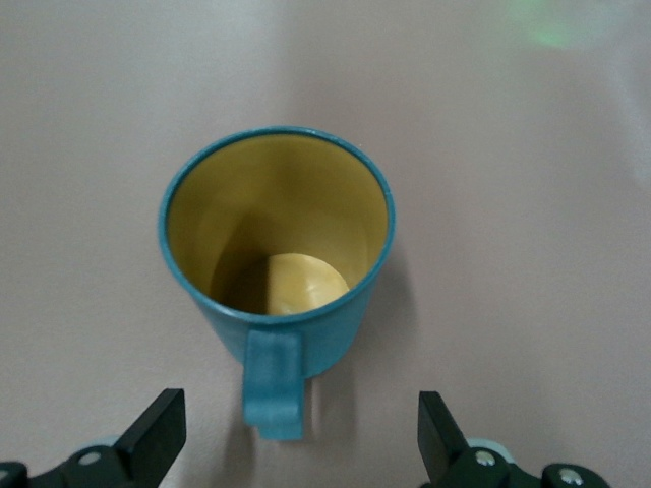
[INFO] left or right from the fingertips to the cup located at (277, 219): Left.
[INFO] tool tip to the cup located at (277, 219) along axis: 3.9 cm.
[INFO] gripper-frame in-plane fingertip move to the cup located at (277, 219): Left by 1.5 cm, up by 7.4 cm.
